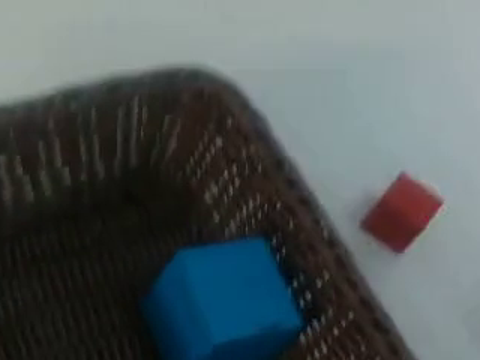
The breadth of the red block is about 0.038 m.
